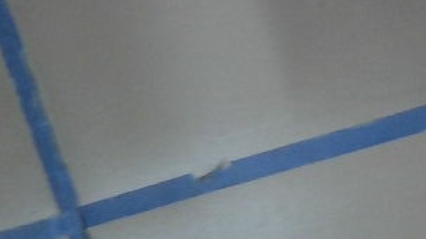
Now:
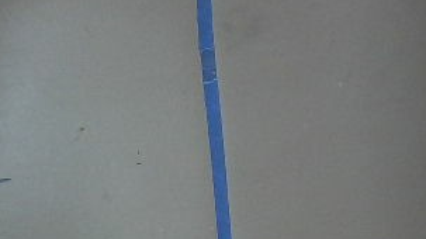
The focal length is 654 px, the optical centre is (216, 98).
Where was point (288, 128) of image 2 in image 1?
out of view
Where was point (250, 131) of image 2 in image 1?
out of view
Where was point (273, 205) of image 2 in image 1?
out of view
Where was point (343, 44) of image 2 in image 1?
out of view
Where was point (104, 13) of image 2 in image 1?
out of view
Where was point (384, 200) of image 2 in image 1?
out of view
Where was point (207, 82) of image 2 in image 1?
out of view
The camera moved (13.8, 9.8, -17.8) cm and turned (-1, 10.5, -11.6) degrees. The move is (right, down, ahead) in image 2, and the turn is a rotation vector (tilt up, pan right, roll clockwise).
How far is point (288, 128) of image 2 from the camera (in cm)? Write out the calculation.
Same point in image 1: out of view, so can't triangulate
Estimated depth ≈ 46.7 cm
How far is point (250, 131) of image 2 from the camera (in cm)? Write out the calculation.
Same point in image 1: out of view, so can't triangulate
Estimated depth ≈ 46.7 cm
